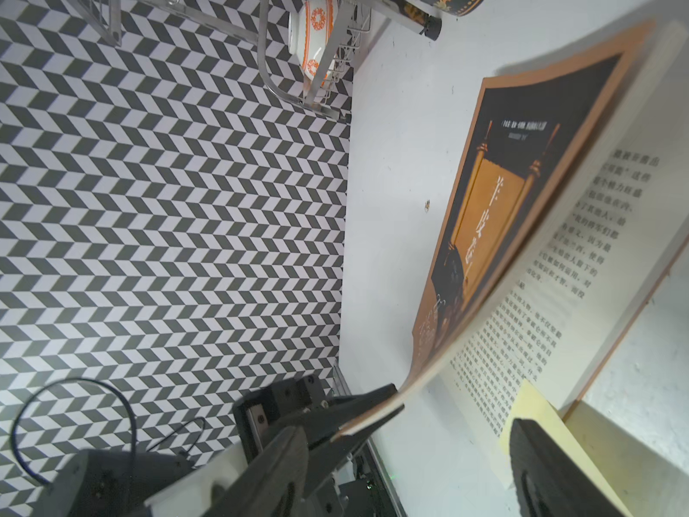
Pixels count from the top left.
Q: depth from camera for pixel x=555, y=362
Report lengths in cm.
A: 14.1
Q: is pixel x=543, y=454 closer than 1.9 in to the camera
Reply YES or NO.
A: NO.
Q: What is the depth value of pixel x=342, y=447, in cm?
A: 18.1
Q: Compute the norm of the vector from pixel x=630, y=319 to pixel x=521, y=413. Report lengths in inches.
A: 3.2
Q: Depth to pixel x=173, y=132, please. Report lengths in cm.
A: 51.9
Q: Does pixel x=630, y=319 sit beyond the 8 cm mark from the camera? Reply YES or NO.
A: YES.
